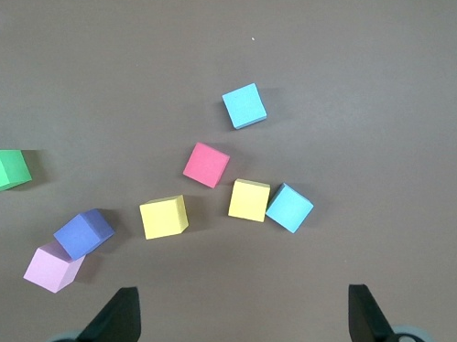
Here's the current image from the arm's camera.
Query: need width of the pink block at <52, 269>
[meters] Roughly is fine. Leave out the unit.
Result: 0.08
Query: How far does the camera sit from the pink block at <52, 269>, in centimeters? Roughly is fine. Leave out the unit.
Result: 60
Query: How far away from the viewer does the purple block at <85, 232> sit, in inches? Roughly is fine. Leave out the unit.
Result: 24
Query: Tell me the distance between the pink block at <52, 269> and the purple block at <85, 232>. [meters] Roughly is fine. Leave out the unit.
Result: 0.08
